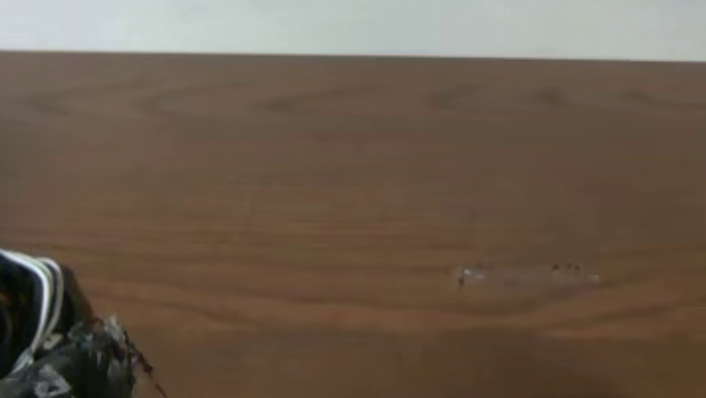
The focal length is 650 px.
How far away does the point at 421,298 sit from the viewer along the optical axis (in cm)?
34.5

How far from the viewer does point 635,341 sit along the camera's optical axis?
0.309 meters

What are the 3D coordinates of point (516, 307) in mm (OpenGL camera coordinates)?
(86, -57, -333)

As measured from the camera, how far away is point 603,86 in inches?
21.27

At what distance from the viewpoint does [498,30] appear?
578 mm

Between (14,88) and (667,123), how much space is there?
550 millimetres

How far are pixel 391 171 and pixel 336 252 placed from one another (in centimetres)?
9.1

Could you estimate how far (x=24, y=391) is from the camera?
0.080 m

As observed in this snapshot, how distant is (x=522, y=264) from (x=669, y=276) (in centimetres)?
8.2

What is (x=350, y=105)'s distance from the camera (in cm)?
53.1

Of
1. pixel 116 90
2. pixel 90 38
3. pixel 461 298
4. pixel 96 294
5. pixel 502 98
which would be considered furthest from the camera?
pixel 90 38

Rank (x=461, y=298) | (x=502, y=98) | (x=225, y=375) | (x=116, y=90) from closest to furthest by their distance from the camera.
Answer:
(x=225, y=375)
(x=461, y=298)
(x=502, y=98)
(x=116, y=90)

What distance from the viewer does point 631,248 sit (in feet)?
1.194

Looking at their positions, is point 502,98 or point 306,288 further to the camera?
point 502,98

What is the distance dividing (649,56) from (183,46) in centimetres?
44.6

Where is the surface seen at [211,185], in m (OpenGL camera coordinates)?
(-0.093, 0.010, -0.447)

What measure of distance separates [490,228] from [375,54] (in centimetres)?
27.8

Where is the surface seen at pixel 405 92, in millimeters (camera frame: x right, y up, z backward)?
(46, 92, -547)

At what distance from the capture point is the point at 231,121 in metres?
0.518

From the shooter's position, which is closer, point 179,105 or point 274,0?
point 179,105

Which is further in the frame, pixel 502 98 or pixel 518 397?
pixel 502 98

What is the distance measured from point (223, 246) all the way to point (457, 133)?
0.644ft

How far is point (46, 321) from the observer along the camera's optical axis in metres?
0.329
